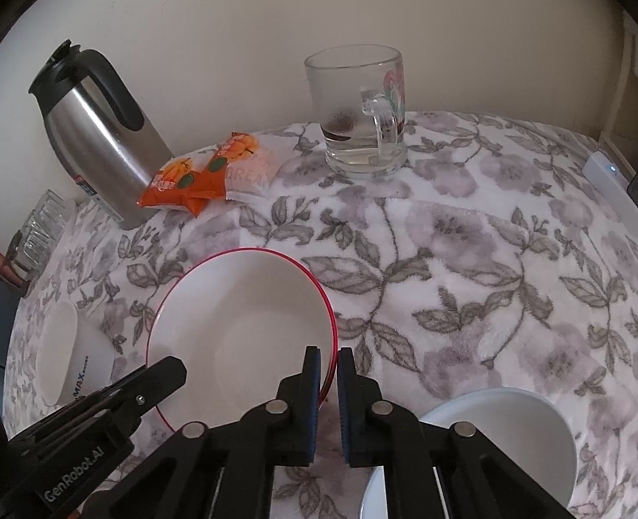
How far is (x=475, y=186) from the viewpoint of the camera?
216 mm

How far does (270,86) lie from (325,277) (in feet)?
0.925

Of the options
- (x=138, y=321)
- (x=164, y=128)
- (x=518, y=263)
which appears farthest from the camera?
(x=164, y=128)

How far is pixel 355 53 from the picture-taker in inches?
6.97

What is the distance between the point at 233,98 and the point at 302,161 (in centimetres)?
16.7

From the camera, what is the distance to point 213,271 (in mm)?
161

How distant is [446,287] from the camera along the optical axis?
175mm

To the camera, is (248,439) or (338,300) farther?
(338,300)

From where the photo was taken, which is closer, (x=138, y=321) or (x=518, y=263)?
(x=518, y=263)

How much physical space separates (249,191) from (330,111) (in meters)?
0.107

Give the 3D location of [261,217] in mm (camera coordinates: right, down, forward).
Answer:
(-54, -39, 246)

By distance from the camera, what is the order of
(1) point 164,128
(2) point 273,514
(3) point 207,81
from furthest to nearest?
(1) point 164,128 → (3) point 207,81 → (2) point 273,514

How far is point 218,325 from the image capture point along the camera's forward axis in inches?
7.01

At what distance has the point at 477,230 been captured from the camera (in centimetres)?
19.2

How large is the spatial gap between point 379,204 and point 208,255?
6.31 inches

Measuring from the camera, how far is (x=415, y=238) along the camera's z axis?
201 millimetres

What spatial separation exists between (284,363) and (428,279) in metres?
0.115

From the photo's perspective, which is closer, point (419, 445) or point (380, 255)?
point (419, 445)

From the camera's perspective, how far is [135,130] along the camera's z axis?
20.8 centimetres

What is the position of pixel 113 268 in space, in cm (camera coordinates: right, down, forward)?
(-26.7, 0.5, 27.9)

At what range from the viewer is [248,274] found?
0.535ft

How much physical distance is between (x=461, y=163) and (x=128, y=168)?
37.2cm

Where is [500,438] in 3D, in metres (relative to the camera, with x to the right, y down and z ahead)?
(0.097, 0.093, 0.095)
